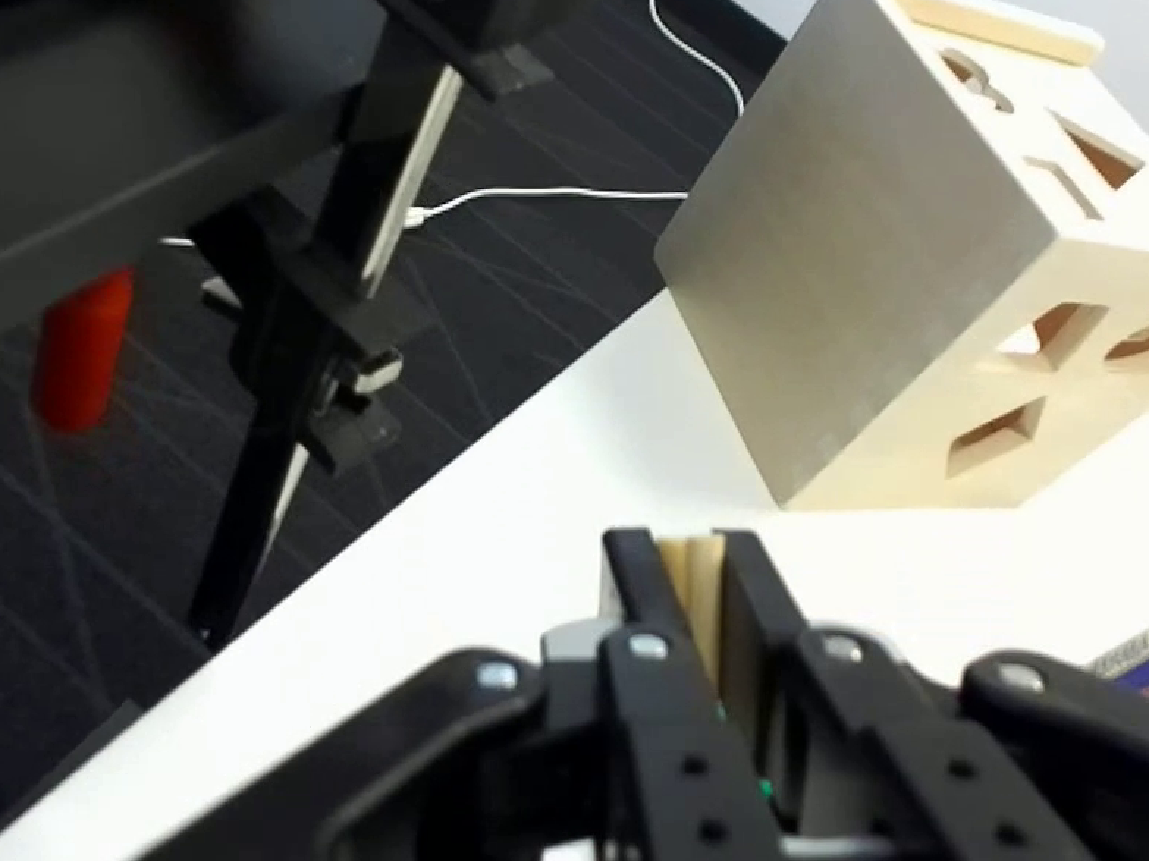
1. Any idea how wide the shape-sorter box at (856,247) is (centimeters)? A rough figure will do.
21
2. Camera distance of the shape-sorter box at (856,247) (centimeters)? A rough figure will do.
38
